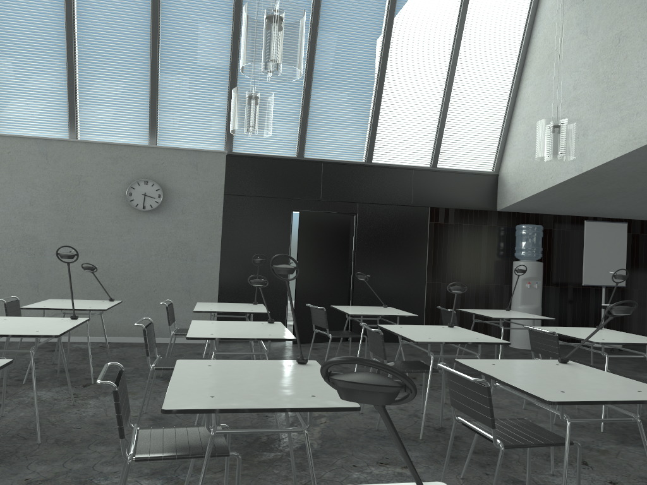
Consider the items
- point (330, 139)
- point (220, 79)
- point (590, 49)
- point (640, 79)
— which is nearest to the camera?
point (640, 79)

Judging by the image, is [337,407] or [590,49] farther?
[590,49]

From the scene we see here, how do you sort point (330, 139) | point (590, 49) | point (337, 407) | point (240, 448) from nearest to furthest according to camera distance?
point (337, 407) < point (240, 448) < point (590, 49) < point (330, 139)

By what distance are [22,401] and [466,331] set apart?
3437 millimetres

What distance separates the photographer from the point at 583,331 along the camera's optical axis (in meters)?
4.74

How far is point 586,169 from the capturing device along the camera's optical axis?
642cm

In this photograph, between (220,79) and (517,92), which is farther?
(517,92)

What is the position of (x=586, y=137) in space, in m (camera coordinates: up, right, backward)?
(1.21, 3.03, -6.46)

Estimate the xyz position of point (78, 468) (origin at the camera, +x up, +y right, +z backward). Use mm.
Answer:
(-1224, -1326, -3028)

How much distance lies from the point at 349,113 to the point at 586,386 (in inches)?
229

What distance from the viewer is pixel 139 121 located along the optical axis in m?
7.34

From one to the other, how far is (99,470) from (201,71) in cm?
549

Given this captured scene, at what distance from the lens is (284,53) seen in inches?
123

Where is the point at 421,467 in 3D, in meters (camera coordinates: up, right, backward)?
(-1.31, 0.57, -3.27)

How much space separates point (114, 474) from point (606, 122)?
19.2ft

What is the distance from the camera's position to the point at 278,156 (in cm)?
775

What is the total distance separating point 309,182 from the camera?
308 inches

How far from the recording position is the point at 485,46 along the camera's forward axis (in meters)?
7.77

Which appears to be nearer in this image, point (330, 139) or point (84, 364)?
point (84, 364)

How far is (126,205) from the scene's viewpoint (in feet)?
23.4

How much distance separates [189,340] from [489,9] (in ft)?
19.8

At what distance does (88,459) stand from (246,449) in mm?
899

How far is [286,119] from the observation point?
301 inches
